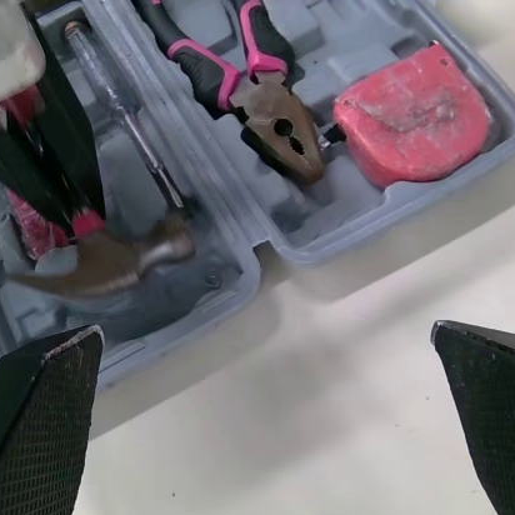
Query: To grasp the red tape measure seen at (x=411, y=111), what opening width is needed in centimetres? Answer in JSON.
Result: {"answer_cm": 5.8}
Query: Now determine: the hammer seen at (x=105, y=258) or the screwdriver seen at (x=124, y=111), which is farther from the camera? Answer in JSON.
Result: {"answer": "screwdriver"}
